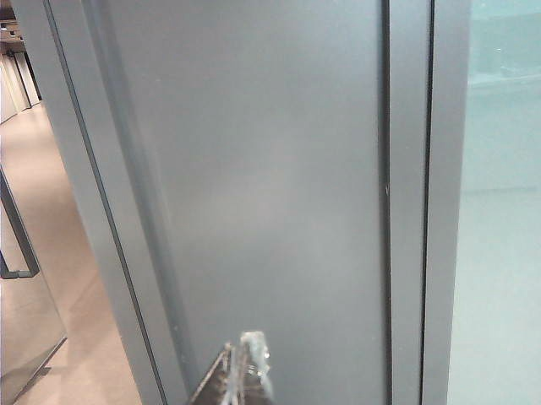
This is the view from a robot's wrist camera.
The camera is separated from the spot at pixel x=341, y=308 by 35cm.
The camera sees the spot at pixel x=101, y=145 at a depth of 29cm.
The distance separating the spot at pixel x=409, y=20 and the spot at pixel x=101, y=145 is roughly 23cm.
